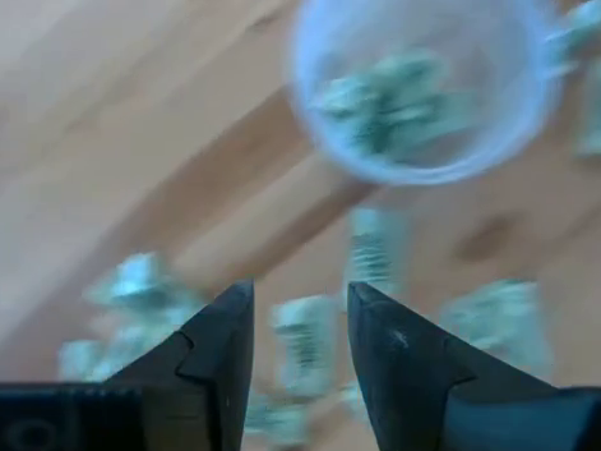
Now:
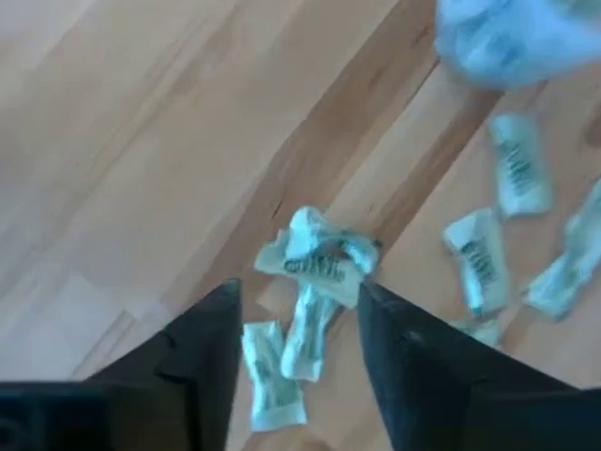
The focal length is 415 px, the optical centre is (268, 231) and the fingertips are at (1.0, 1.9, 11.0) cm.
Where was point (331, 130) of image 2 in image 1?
[195, 190]
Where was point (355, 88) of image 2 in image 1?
[228, 154]
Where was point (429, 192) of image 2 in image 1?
[272, 267]
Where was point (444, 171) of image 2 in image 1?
[295, 250]
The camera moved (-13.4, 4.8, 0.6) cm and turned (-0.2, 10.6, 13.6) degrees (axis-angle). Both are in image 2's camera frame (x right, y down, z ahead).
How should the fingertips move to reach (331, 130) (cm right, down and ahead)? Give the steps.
In image 1: (195, 190)
Lens distortion: small
Without the rotation = (195, 190) rotated by (0.2, -10.6, -13.6) degrees = (105, 215)
Shift in x = 105 - 331 = -226 px
Pixels from centre = 105 - 268 = -163 px
Depth = (focal length * move right - pixels from centre * move ahead) / shift = (415 * (-13.4) - (-163) * 0.6) / (-226) = (-5561 - (-97.8)) / (-226) = -5463.2 / (-226) = 24.2 cm
Right of the camera = (x - centre x) * depth / focal length = (331 - 268) * 24.2 / 415 = 3.7 cm
Down from the camera = (y - centre y) * depth / focal length = (130 - 231) * 24.2 / 415 = -5.9 cm
Offset = (right, down, depth) - fingertips = (3.7, -5.9, 24.2) - (1.0, 1.9, 11.0) = (2.7, -7.8, 13.2) cm
Between the fingers? no
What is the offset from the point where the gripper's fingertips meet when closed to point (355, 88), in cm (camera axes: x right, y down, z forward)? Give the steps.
In image 1: (228, 154)
Lens distortion: small
Without the rotation = (228, 154) rotated by (0.2, -10.6, -13.6) degrees = (131, 171)
Shift in x = 131 - 355 = -224 px
Pixels from centre = 131 - 268 = -137 px
Depth = (focal length * move right - pixels from centre * move ahead) / shift = (415 * (-13.4) - (-137) * 0.6) / (-224) = (-5561 - (-82.2)) / (-224) = -5478.8 / (-224) = 24.5 cm
Right of the camera = (x - centre x) * depth / focal length = (355 - 268) * 24.5 / 415 = 5.1 cm
Down from the camera = (y - centre y) * depth / focal length = (88 - 231) * 24.5 / 415 = -8.4 cm
Offset = (right, down, depth) - fingertips = (5.1, -8.4, 24.5) - (1.0, 1.9, 11.0) = (4.1, -10.3, 13.5) cm
Between the fingers? no
